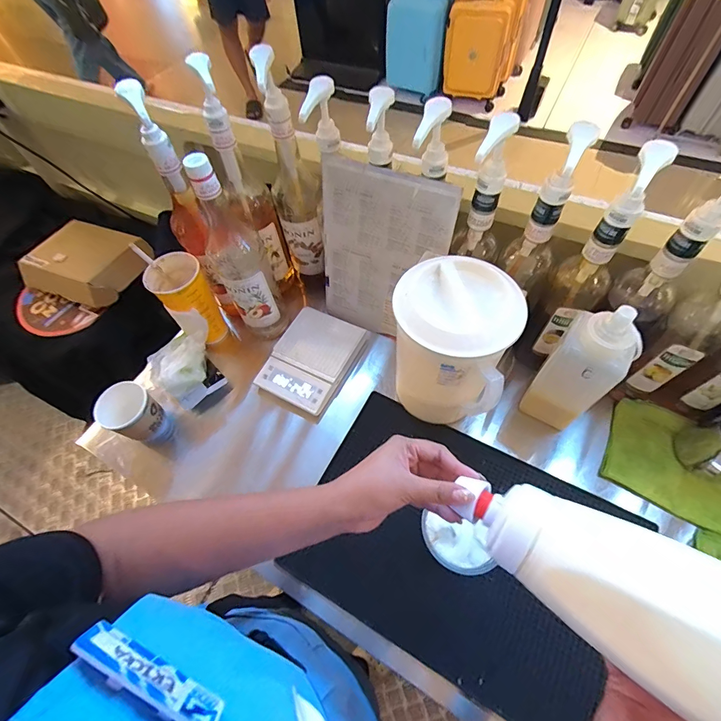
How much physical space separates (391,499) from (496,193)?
374 mm

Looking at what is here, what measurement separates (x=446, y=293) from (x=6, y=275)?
113.1 centimetres

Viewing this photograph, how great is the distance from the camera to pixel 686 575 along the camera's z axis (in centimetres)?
25.3

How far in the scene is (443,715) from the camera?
1.025 metres

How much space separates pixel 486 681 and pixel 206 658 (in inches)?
15.70

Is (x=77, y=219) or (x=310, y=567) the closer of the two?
(x=310, y=567)

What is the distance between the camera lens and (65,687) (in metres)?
0.164

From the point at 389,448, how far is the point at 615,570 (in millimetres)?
188

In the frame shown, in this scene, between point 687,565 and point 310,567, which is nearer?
point 687,565

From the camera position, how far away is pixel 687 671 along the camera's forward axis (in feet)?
0.780

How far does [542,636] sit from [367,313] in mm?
522

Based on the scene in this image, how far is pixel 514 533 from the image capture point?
287mm

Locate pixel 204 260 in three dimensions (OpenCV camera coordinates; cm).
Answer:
(-25.4, -16.2, 61.7)

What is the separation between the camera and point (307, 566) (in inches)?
21.18

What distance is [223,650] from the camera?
225 mm

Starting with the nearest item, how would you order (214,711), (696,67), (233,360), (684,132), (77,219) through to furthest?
(214,711) → (233,360) → (77,219) → (696,67) → (684,132)

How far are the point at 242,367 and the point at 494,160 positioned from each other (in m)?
0.552

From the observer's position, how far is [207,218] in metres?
0.537

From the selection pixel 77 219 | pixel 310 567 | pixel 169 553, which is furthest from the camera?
pixel 77 219

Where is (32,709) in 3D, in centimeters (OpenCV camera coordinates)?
(-13.2, 14.0, 15.2)

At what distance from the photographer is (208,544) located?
12.66 inches

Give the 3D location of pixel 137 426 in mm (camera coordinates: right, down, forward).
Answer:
(-341, 101, 579)

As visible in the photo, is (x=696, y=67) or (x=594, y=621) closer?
(x=594, y=621)
